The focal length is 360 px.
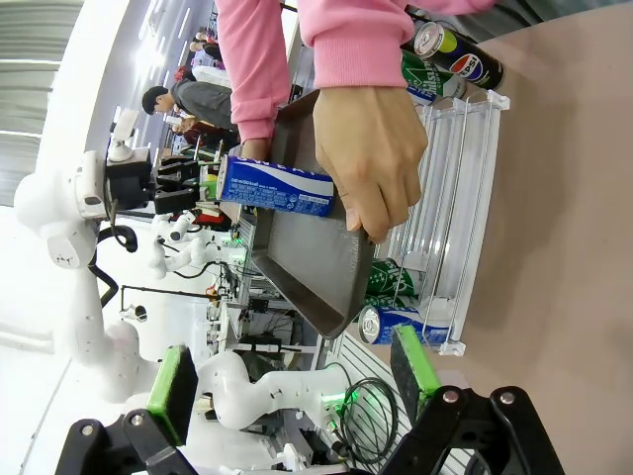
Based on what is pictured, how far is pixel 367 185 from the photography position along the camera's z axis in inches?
11.86

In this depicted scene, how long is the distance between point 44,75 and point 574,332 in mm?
4846

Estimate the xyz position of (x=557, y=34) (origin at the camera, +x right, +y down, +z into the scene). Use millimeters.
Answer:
(327, -287, 350)

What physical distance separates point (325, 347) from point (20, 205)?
8.328ft

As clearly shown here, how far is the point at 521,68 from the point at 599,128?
0.540 ft

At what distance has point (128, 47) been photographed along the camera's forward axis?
356.1 centimetres

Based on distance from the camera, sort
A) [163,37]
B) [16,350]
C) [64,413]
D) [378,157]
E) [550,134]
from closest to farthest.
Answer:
[378,157]
[550,134]
[64,413]
[16,350]
[163,37]

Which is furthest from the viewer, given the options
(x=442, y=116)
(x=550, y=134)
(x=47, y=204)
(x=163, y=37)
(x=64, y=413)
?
(x=163, y=37)

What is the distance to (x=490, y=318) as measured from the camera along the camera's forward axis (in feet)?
1.446

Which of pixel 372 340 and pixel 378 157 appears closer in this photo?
pixel 378 157

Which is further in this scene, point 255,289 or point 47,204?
point 255,289

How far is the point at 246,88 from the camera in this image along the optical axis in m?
0.602

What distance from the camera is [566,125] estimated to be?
352 mm

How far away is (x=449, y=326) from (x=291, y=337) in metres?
2.764

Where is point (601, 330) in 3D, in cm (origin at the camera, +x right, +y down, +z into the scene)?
(30.0, 8.9, 28.8)

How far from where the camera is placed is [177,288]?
3.503 m

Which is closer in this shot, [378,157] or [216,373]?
[378,157]

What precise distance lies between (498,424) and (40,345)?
4769 mm

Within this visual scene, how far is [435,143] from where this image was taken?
0.582 meters

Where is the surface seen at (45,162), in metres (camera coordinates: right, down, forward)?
(-3.044, -0.927, 3.171)

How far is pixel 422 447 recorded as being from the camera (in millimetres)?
78

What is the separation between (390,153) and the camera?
0.290m

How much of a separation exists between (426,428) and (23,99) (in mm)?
4834
